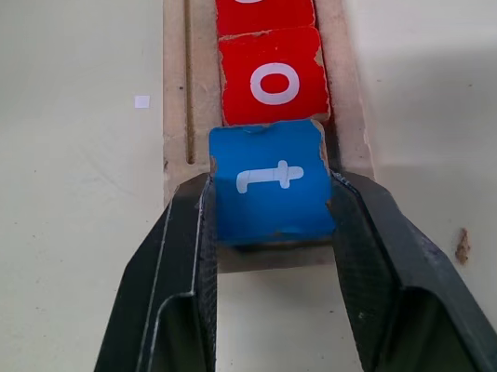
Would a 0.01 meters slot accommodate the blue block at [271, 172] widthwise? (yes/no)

no

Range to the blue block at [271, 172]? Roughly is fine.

0.09 meters

